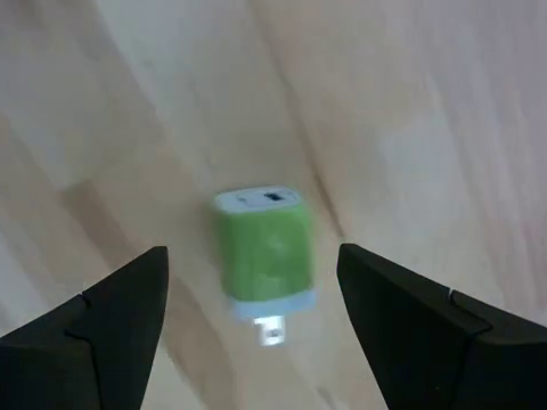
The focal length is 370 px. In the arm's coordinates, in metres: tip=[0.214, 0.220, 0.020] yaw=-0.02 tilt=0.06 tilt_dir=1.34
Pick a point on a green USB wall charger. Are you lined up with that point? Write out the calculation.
Green USB wall charger: at (266, 229)
Where the gripper would land: (261, 255)
Error right in the picture ~ 0.002 m
Error up in the picture ~ 0.008 m
Picture right, in the arm's axes = (cos(yaw), sin(yaw)) = (cos(-0.02), sin(-0.02)) = (1.000, -0.020)
Picture up, in the arm's axes = (-sin(yaw), cos(yaw)) = (0.020, 1.000)
Move = error right * picture right + error up * picture up = 0.002 * (1.000, -0.020) + 0.008 * (0.020, 1.000) = (0.002, 0.008) m
Target = tip + move = (0.214, 0.220) + (0.002, 0.008) = (0.216, 0.228) m
Length of the move = sqrt(0.002**2 + 0.008**2) = 0.008 m
Lined up (within 0.02 m)? 0.008 < 0.02, so yes
